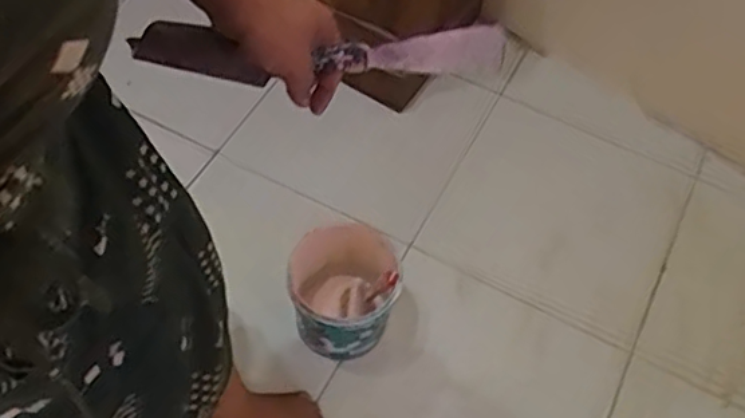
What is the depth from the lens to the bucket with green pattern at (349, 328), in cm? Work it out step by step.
Edges: (343, 223), (343, 360)
True span parallel to the image plane ≈ 20.8 cm
Span in the image = 360 - 223 = 137 px
Focal length ≈ 750 px
Distance from the camera = focal length · true span / span in the image = 750 · 20.8 / 137 = 113.9 cm
